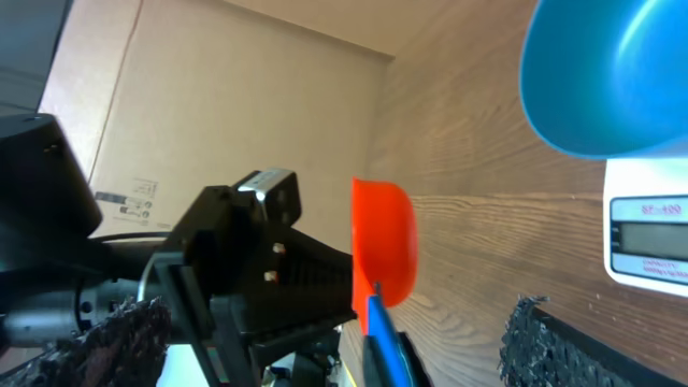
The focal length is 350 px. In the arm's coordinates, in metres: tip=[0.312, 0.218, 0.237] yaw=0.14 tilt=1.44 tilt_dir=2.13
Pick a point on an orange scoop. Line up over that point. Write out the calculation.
Orange scoop: at (383, 219)
Spot straight below the gripper: (363, 323)
Offset right in the picture ≈ -0.013 m (measured parallel to the ground, though from here the point appears right of the landing spot)
Offset up in the picture ≈ 0.048 m
Picture right, in the arm's axes = (cos(yaw), sin(yaw)) = (cos(0.14), sin(0.14)) = (0.990, 0.140)
Picture up, in the arm's axes = (-sin(yaw), cos(yaw)) = (-0.140, 0.990)
Move = offset right × picture right + offset up × picture up = -0.013 × (0.990, 0.140) + 0.048 × (-0.140, 0.990) = (-0.020, 0.046) m
Target = tip + move = (0.312, 0.218) + (-0.020, 0.046) = (0.292, 0.264) m
Distance to move = √((-0.020)² + 0.046²) = 0.050 m
Lined up before moving (within 0.02 m)? 0.050 ≥ 0.02, so no
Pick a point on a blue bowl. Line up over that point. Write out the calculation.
Blue bowl: at (605, 62)
Spot straight below the gripper: (363, 323)
Offset right in the picture ≈ 0.025 m
Offset up in the picture ≈ 0.206 m
Picture right, in the arm's axes = (cos(yaw), sin(yaw)) = (cos(0.14), sin(0.14)) = (0.990, 0.140)
Picture up, in the arm's axes = (-sin(yaw), cos(yaw)) = (-0.140, 0.990)
Move = offset right × picture right + offset up × picture up = 0.025 × (0.990, 0.140) + 0.206 × (-0.140, 0.990) = (-0.004, 0.207) m
Target = tip + move = (0.312, 0.218) + (-0.004, 0.207) = (0.308, 0.425) m
Distance to move = √((-0.004)² + 0.207²) = 0.207 m
Lined up before moving (within 0.02 m)? 0.207 ≥ 0.02, so no
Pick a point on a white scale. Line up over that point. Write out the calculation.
White scale: at (646, 182)
Spot straight below the gripper: (363, 323)
Offset right in the picture ≈ -0.012 m (measured parallel to the ground, though from here the point appears right of the landing spot)
Offset up in the picture ≈ 0.127 m
Picture right, in the arm's axes = (cos(yaw), sin(yaw)) = (cos(0.14), sin(0.14)) = (0.990, 0.140)
Picture up, in the arm's axes = (-sin(yaw), cos(yaw)) = (-0.140, 0.990)
Move = offset right × picture right + offset up × picture up = -0.012 × (0.990, 0.140) + 0.127 × (-0.140, 0.990) = (-0.030, 0.124) m
Target = tip + move = (0.312, 0.218) + (-0.030, 0.124) = (0.282, 0.342) m
Distance to move = √((-0.030)² + 0.124²) = 0.128 m
Lined up before moving (within 0.02 m)? 0.128 ≥ 0.02, so no
